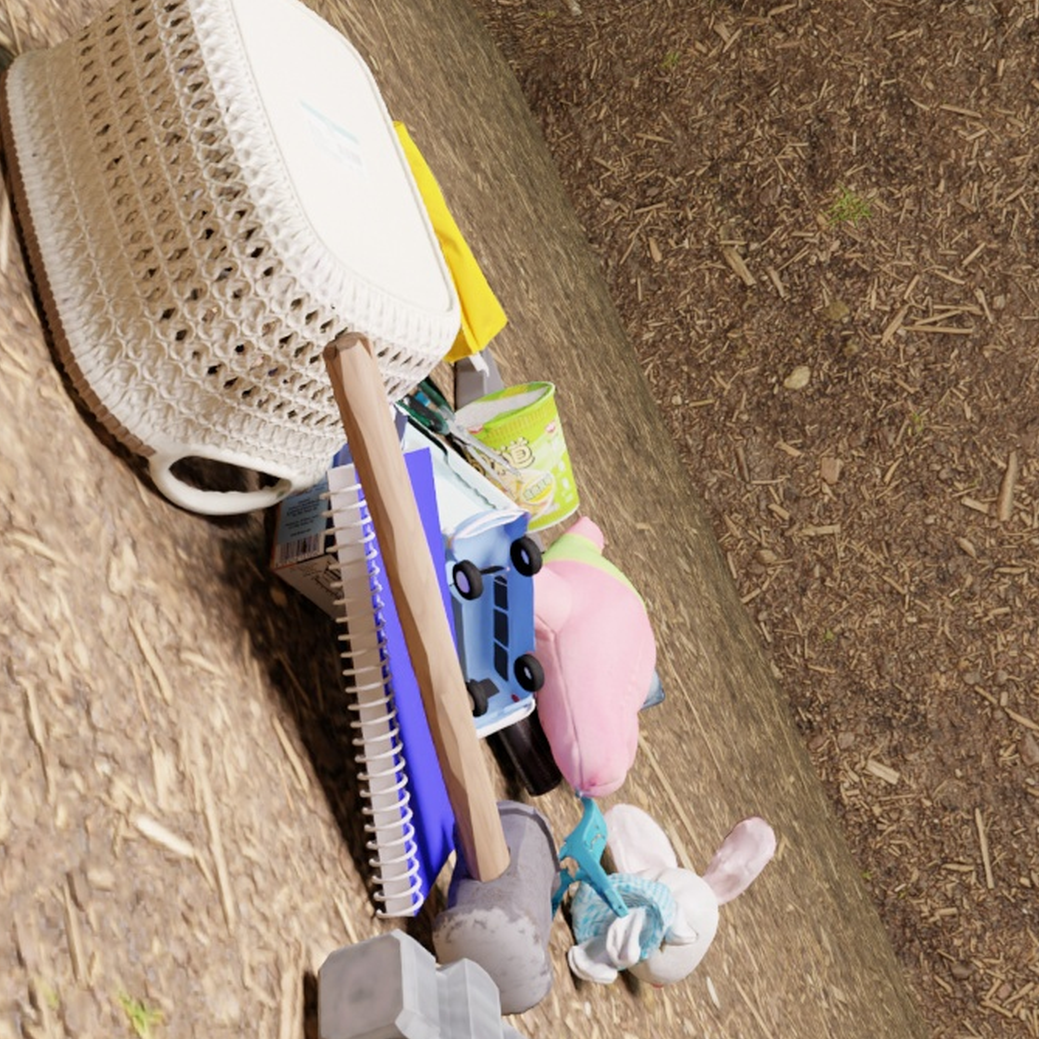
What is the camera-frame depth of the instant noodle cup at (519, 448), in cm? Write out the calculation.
Opposite edges: (503, 387), (536, 532)
Physical span across the line of sight ≈ 12.7 cm
Span in pixels = √((536 − 503)² + (532 − 387)²) = 149 px
Focal length ≈ 1420 px
Depth = focal length × physical span ÷ span in pixels = 1420 × 12.7 ÷ 149 = 121.0 cm
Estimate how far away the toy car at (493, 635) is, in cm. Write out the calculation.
Opposite edges: (486, 512), (519, 721)
Physical span across the line of sight ≈ 12.8 cm
Span in pixels = √((519 − 486)² + (721 − 512)²) = 212 px
Depth = focal length × physical span ÷ span in pixels = 1420 × 12.8 ÷ 212 = 85.7 cm
